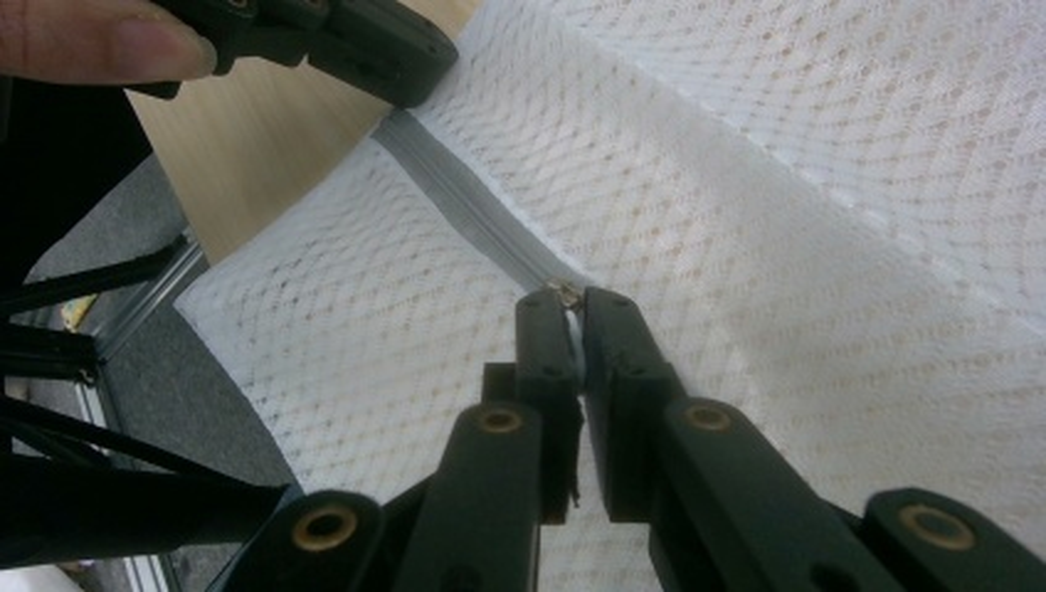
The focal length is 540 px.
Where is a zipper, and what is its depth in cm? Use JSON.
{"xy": [457, 196], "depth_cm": 16.8}
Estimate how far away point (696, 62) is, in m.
0.149
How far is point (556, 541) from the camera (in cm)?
13.2
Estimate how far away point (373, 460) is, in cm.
15.5
